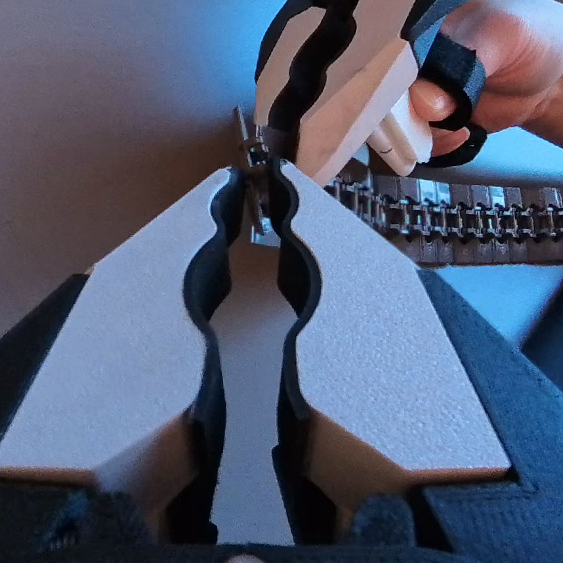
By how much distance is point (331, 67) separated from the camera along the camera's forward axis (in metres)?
0.172

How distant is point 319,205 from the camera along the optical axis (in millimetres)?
113

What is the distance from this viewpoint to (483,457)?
7.0cm

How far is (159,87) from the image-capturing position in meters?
0.231

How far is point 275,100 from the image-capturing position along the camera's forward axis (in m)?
0.182
